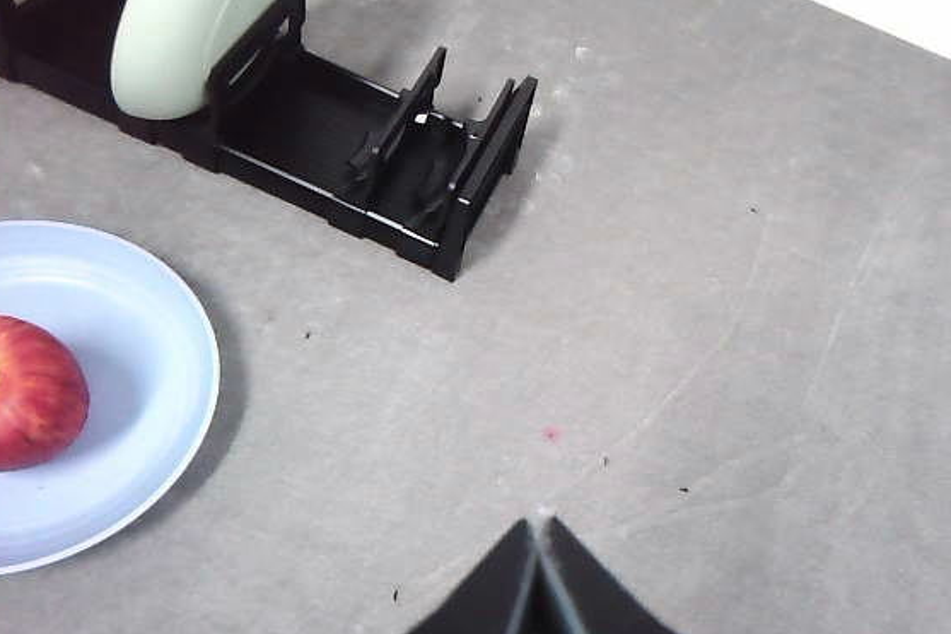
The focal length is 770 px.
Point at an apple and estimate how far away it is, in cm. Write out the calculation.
Location: (31, 393)
Edge pixels: (35, 325), (35, 465)
Size in the image = 465 − 325 = 140 px
True size ≈ 6.7 cm
Depth = focal length × true size / size in the image = 770 × 6.7 / 140 = 36.9 cm
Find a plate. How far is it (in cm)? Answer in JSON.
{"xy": [137, 359], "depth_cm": 43.7}
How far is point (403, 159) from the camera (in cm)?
52.8
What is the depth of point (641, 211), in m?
0.579
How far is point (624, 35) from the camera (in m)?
0.661
